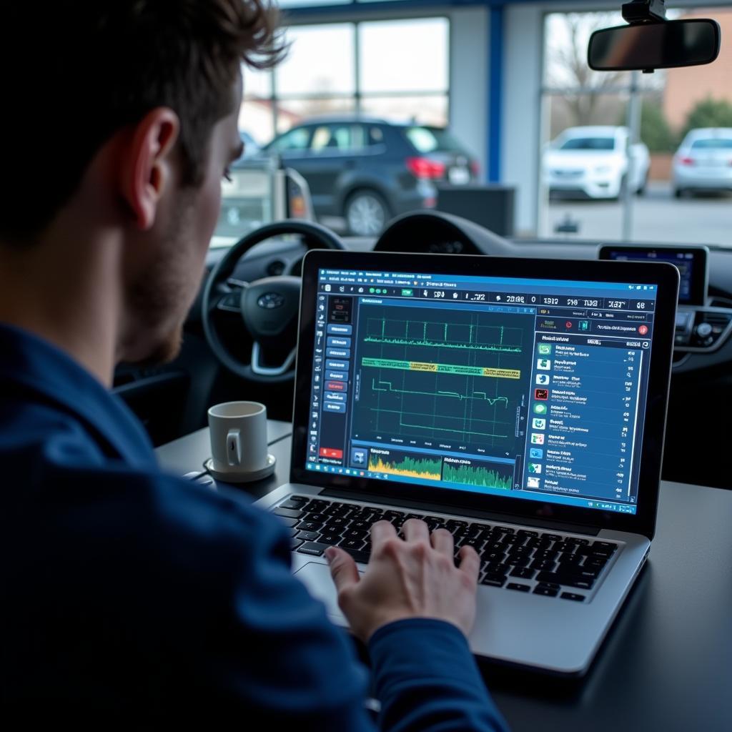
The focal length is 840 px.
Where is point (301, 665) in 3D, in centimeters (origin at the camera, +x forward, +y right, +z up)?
(50, -4, -18)

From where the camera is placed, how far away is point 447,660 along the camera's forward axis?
71 centimetres

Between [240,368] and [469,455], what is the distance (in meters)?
0.76

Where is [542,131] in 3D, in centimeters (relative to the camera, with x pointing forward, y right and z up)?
(997, 209, 277)

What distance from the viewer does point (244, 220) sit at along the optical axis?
3.53m

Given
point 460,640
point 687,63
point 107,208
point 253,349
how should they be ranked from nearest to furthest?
1. point 107,208
2. point 460,640
3. point 687,63
4. point 253,349

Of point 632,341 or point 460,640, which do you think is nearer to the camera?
point 460,640

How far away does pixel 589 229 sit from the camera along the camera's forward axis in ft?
32.8

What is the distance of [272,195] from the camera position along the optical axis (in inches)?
141

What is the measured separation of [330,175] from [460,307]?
8.02 metres

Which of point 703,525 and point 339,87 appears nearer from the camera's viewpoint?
point 703,525

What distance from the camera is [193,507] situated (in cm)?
51

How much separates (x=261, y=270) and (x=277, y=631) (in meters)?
1.87

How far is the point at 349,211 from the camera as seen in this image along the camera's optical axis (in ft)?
29.2

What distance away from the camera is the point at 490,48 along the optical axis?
9.75 m

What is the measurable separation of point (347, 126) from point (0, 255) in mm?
8539

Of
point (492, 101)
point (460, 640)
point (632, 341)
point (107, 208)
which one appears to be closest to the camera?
point (107, 208)

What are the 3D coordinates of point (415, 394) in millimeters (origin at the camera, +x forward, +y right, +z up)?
(1163, 69, -39)

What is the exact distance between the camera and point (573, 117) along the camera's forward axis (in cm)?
998

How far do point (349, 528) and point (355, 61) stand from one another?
32.7 ft

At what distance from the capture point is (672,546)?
3.55ft

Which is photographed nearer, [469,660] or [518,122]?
[469,660]

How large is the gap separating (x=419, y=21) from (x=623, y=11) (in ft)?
30.9
